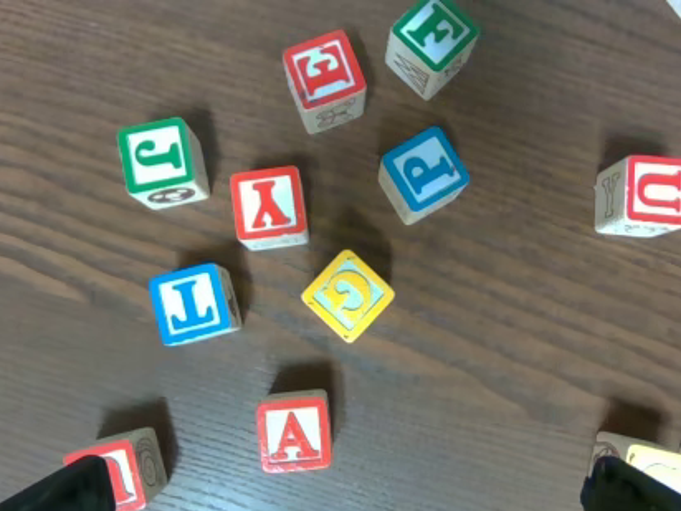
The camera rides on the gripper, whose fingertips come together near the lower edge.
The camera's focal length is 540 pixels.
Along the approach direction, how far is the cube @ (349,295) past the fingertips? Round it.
14cm

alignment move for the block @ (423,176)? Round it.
right: 4cm / up: 2cm

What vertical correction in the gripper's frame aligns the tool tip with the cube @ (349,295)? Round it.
down: 3cm

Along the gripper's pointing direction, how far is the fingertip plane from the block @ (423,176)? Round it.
16cm

